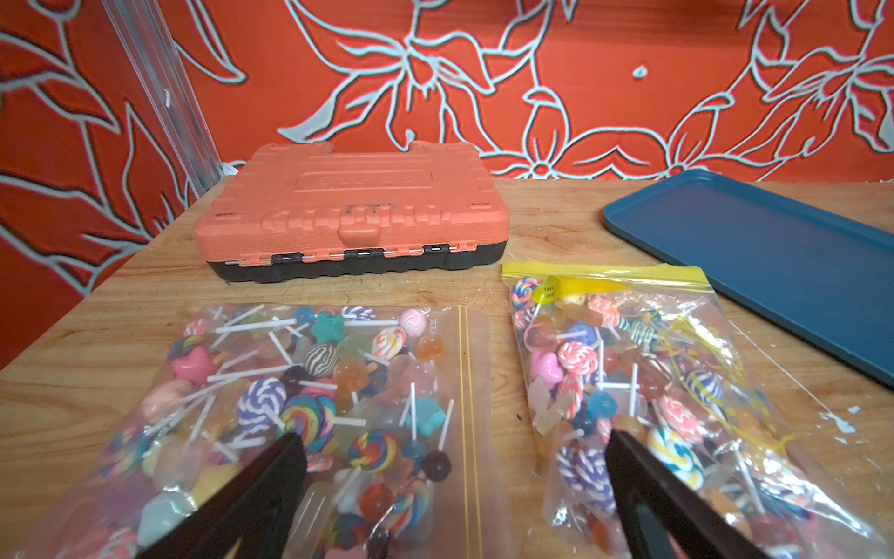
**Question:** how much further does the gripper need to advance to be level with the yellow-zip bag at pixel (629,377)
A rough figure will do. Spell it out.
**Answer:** Seventy-nine millimetres.

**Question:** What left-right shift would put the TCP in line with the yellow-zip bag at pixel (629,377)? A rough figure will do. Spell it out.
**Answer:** One hundred seven millimetres to the right.

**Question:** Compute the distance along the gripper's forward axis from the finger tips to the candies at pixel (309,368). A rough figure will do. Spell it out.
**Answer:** Eighty-six millimetres.

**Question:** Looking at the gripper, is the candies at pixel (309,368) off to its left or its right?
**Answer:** Left.

